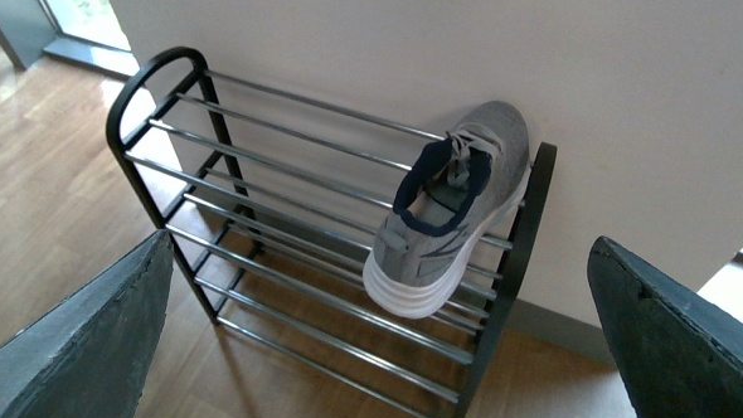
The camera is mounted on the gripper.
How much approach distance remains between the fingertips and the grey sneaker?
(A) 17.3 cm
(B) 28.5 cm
B
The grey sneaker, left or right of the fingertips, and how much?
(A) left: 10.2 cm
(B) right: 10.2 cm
B
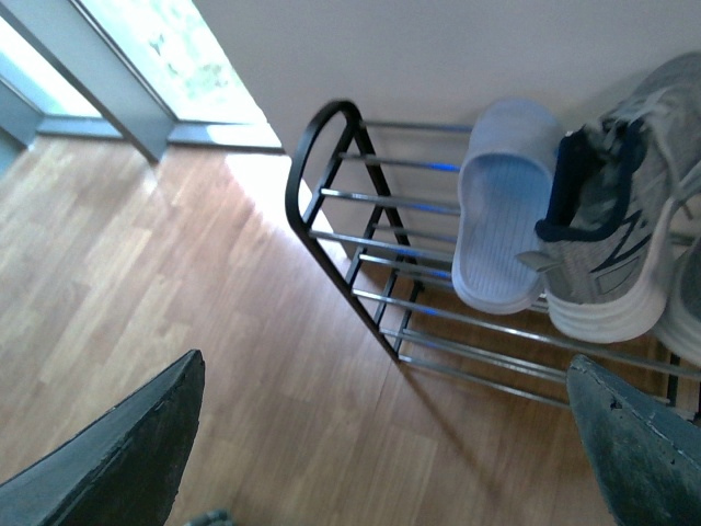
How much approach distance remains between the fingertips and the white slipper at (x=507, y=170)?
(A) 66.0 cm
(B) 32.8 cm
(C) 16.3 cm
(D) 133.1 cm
B
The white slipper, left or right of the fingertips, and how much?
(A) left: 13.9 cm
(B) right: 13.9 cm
B
